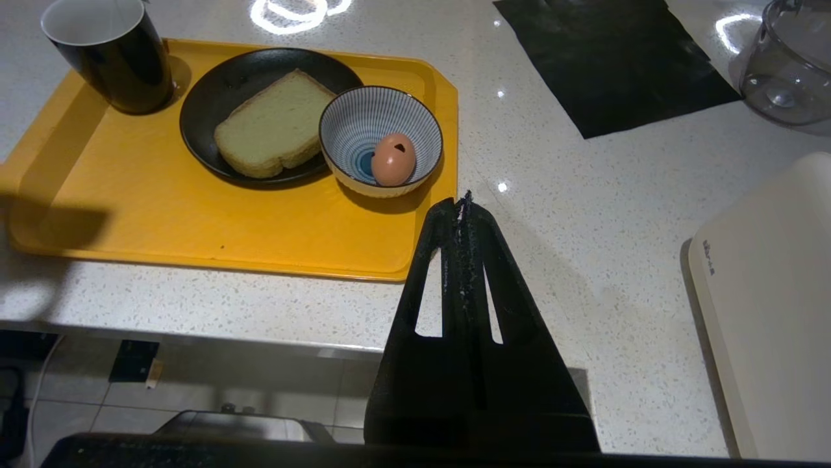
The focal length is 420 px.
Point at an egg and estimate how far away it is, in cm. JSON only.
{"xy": [393, 158], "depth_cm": 36.0}
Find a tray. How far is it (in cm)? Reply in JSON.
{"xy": [119, 200], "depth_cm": 38.7}
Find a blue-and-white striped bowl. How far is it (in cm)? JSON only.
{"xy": [373, 111], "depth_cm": 39.3}
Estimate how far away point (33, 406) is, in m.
1.051
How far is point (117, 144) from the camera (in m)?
0.422
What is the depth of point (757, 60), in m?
0.488
